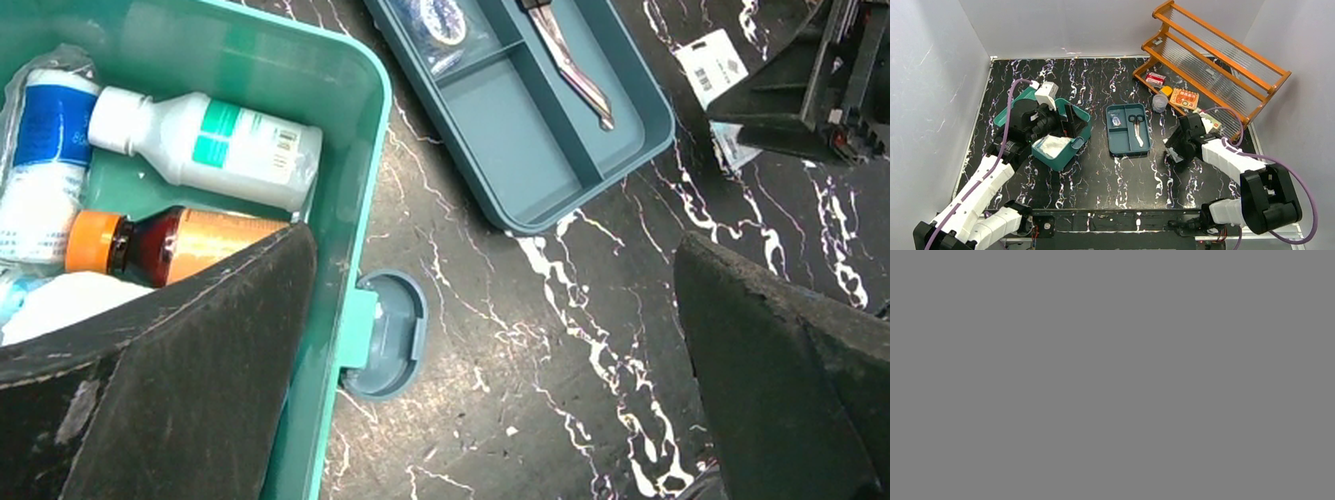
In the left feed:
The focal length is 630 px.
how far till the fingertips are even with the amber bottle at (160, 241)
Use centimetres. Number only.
6.4

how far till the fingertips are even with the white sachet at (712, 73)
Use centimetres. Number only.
29.4

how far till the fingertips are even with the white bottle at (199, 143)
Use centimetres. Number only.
10.8

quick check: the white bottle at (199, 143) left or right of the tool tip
left

